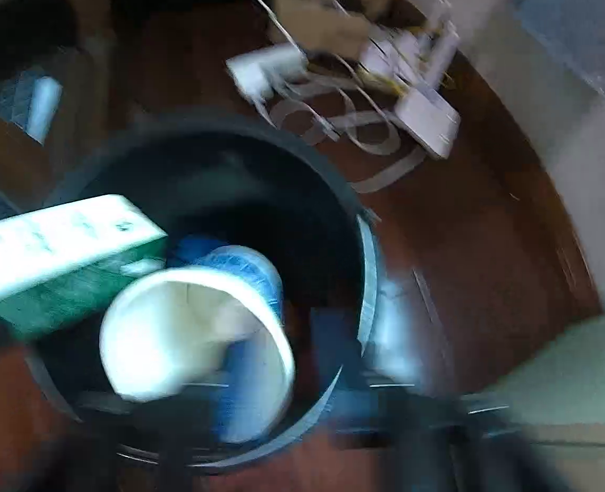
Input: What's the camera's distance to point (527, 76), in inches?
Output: The z-distance from the camera to point (527, 76) is 17.6 inches.
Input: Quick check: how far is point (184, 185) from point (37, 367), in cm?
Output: The estimated distance from point (37, 367) to point (184, 185) is 19.4 centimeters.
